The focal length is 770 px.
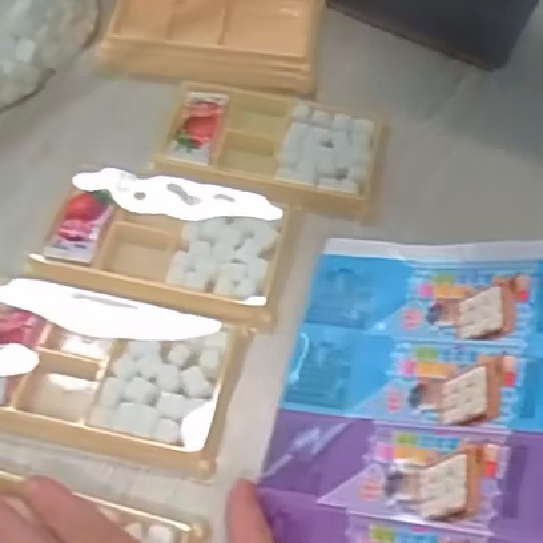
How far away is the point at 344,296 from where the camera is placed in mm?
387

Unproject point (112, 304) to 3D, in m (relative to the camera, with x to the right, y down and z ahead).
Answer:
(-0.081, 0.016, 0.403)

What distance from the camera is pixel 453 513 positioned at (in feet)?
0.99

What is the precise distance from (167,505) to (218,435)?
3.8cm

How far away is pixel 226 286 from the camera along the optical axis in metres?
0.41

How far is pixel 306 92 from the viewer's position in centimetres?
49.9

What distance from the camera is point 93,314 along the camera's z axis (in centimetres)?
40.0

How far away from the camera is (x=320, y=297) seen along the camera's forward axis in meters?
0.39

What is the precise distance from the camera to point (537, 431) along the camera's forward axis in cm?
30.0

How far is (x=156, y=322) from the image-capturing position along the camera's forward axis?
397 millimetres

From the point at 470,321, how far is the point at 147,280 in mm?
169

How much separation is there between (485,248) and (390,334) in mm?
61

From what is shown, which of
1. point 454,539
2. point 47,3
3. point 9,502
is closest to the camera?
point 454,539

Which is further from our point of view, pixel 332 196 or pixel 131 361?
pixel 332 196

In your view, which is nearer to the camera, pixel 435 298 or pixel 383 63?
pixel 435 298

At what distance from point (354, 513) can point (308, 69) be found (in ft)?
0.92

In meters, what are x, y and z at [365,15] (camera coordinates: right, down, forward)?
(0.065, -0.179, 0.527)

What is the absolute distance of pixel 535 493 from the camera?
286mm

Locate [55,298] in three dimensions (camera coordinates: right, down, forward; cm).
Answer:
(-11.0, 1.3, 40.4)

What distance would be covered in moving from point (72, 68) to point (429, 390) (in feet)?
1.04

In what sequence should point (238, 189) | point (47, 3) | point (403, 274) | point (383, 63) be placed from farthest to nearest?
point (383, 63) → point (47, 3) → point (238, 189) → point (403, 274)

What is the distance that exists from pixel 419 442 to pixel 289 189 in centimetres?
17.5

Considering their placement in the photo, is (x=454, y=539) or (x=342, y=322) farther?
(x=342, y=322)
